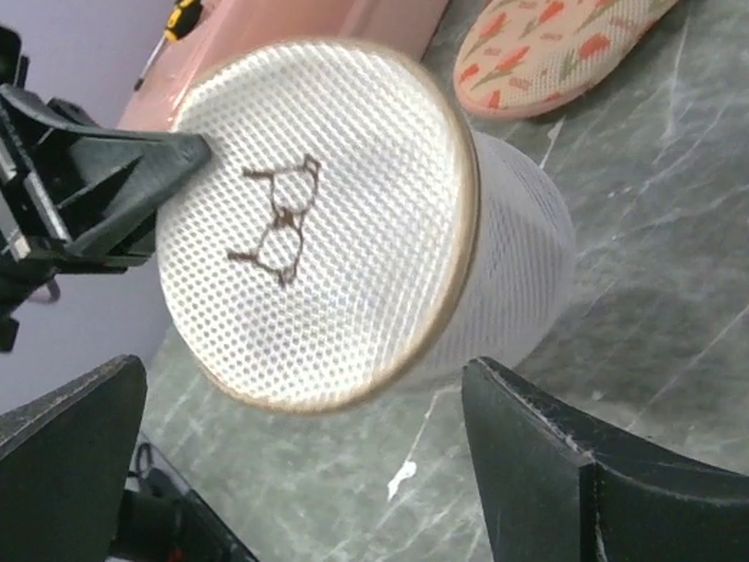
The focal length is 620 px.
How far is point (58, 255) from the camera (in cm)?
29.6
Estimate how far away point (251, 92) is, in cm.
27.7
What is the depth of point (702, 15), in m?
0.439
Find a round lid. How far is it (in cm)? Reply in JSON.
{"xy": [317, 228], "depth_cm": 26.3}
